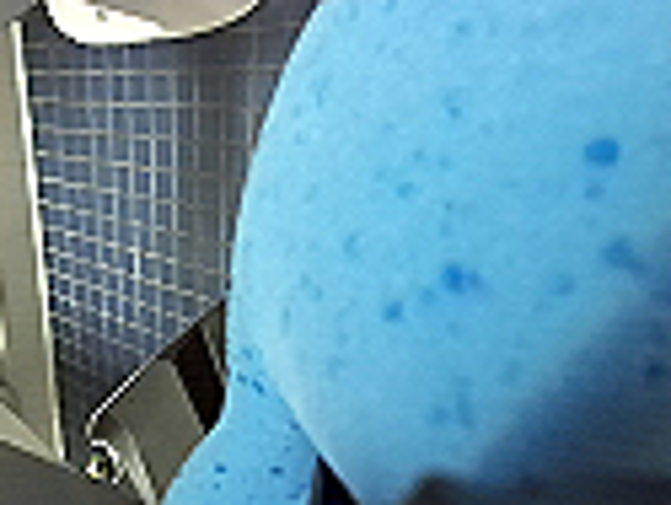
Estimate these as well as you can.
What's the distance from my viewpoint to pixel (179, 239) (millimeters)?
780 mm
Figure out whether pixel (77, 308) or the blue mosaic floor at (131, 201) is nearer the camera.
the blue mosaic floor at (131, 201)
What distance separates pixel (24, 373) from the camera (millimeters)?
1014 mm
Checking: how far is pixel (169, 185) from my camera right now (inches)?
30.3 in
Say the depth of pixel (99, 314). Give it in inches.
36.9 in
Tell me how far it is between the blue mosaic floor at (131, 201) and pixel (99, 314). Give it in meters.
0.279 m
